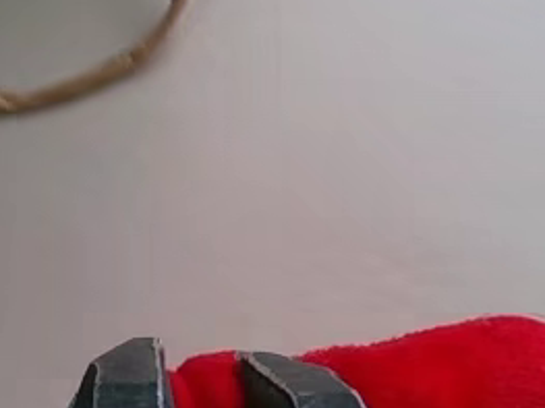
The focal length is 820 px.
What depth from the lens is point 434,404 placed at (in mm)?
92

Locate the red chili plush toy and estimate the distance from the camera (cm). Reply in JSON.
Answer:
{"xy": [521, 406], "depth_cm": 9.3}

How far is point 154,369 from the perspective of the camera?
8.4 cm

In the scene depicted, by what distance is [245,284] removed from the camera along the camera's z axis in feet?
0.46

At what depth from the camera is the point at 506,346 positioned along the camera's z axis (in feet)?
0.33

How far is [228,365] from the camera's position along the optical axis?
98 mm

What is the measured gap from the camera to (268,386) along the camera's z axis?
8.5cm

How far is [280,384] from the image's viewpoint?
0.08 m
